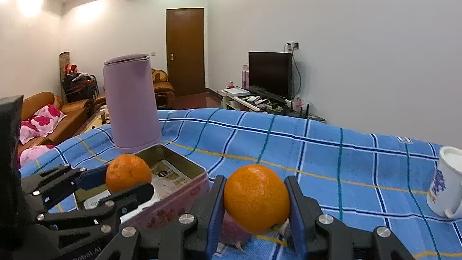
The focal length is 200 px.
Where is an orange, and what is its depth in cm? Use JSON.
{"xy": [256, 197], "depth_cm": 9.0}
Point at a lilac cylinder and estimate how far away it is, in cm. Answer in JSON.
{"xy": [127, 76], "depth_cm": 35.5}
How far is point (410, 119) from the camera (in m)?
0.962
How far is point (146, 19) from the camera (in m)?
3.270
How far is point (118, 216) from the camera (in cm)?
10.7
